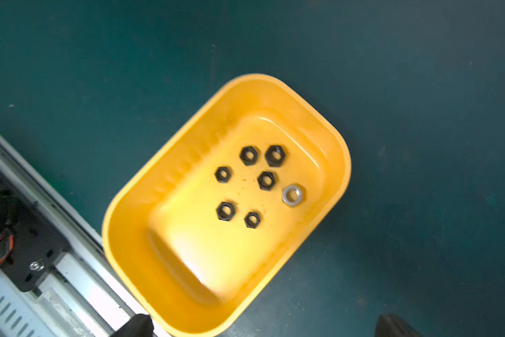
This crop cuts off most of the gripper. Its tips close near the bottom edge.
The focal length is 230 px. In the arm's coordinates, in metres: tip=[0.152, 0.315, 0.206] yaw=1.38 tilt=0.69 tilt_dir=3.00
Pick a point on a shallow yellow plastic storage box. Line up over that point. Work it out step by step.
Shallow yellow plastic storage box: at (194, 263)
Where the gripper would land: (264, 286)
Offset right in the picture ≈ -0.088 m
Offset up in the picture ≈ 0.017 m
Picture right, in the arm's axes = (cos(yaw), sin(yaw)) = (cos(1.38), sin(1.38)) = (0.190, 0.982)
Picture up, in the arm's axes = (-sin(yaw), cos(yaw)) = (-0.982, 0.190)
Move = offset right × picture right + offset up × picture up = -0.088 × (0.190, 0.982) + 0.017 × (-0.982, 0.190) = (-0.033, -0.083) m
New position = tip + move = (0.152, 0.315) + (-0.033, -0.083) = (0.119, 0.232) m
Distance to move = √((-0.033)² + (-0.083)²) = 0.089 m
Lined up to begin with (within 0.02 m)? 0.089 ≥ 0.02, so no
